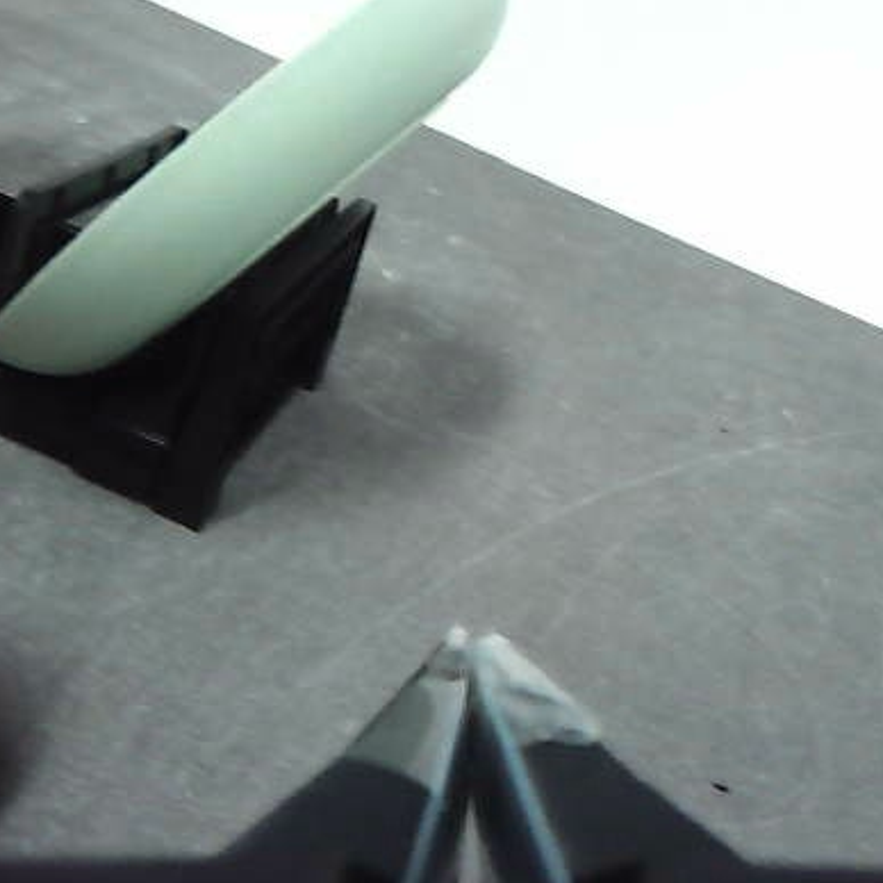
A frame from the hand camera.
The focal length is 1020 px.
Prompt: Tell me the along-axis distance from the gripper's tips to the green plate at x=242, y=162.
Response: 12.6 cm.

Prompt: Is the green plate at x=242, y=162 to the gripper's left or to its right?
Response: Left.

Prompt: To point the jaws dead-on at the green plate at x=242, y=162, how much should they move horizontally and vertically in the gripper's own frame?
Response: Left by 5.2 cm / up by 5.2 cm.

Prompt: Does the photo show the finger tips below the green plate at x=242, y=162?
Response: Yes.

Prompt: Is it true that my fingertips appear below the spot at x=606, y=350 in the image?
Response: Yes.

